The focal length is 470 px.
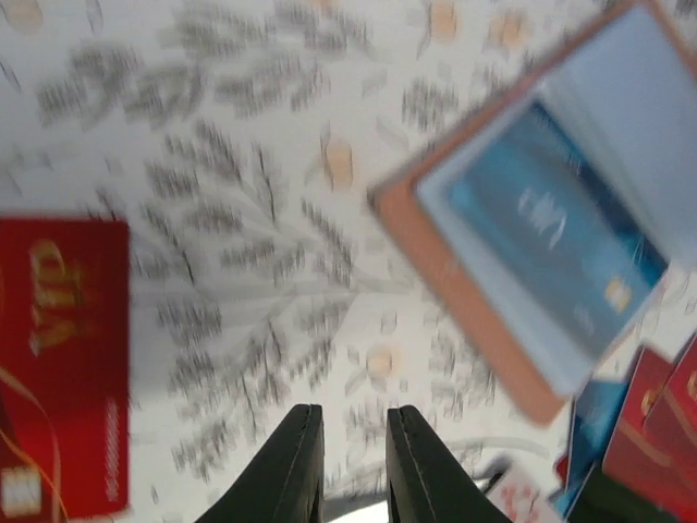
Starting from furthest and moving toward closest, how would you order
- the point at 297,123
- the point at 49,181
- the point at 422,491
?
the point at 297,123, the point at 49,181, the point at 422,491

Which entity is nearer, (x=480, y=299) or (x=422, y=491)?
(x=422, y=491)

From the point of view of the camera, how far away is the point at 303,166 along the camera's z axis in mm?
153

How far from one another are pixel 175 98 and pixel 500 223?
0.11 m

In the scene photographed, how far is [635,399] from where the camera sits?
0.19 metres

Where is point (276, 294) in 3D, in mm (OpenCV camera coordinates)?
(-23, 10, 149)

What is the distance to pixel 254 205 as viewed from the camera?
14.8cm

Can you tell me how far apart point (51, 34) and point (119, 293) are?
76 mm

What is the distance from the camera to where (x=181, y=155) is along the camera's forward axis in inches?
5.59

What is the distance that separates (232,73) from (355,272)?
0.07m

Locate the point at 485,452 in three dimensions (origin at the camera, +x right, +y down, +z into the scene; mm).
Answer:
(49, 69, 169)

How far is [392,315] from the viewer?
161 millimetres

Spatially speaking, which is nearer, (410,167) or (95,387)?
(95,387)

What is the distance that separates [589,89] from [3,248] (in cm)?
20.4

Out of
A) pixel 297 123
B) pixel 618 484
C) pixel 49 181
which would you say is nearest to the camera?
pixel 49 181

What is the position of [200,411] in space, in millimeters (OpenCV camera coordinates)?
(-44, 45, 141)

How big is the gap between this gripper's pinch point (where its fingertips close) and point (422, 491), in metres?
0.04

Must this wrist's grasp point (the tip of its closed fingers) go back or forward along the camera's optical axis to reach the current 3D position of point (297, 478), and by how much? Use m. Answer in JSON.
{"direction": "back", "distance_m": 0.021}

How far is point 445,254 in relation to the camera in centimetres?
16.2

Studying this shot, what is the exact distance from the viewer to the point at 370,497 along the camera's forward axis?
155 mm

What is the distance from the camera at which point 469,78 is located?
173 mm

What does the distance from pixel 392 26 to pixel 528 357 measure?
12.7 centimetres

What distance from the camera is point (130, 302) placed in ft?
0.45

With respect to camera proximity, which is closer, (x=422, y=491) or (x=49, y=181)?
(x=422, y=491)

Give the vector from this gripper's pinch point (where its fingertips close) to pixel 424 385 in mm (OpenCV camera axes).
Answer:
(24, 9, 68)

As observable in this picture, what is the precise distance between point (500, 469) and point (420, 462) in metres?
0.12

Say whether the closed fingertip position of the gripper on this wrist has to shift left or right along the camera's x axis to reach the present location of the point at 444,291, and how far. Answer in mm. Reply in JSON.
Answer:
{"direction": "right", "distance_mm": 32}
